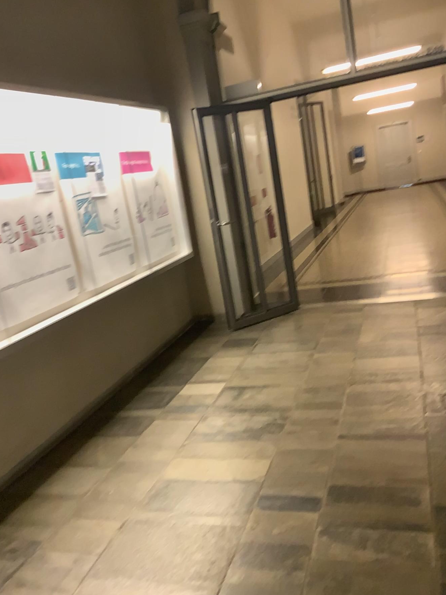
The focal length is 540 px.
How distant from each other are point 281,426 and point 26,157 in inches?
88.4

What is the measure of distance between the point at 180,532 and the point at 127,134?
124 inches

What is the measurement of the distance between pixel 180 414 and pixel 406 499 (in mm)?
1631

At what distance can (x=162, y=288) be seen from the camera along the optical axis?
15.6 ft

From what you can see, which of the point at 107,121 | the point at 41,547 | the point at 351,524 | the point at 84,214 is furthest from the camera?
the point at 107,121

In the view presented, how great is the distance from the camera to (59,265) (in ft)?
11.5

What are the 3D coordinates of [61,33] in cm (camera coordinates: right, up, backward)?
(-116, 189, -380)

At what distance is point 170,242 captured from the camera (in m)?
4.93

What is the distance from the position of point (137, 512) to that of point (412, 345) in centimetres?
234

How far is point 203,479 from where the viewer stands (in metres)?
2.76

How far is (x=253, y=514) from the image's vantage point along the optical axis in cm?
240

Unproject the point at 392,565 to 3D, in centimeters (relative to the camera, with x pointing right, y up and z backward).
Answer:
(61, -97, -199)

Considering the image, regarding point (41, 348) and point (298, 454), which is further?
point (41, 348)

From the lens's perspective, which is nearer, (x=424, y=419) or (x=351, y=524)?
(x=351, y=524)

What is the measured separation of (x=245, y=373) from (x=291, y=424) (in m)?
0.93

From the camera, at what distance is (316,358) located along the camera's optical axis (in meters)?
4.10

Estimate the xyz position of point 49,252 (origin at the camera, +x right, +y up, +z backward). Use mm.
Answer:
(-1105, 284, -3407)

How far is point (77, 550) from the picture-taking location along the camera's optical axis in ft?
7.76

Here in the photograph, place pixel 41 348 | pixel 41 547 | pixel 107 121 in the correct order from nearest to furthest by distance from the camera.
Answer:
pixel 41 547, pixel 41 348, pixel 107 121

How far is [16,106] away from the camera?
3142 millimetres

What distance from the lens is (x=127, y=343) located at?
14.2 ft

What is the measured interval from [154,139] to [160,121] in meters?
0.21
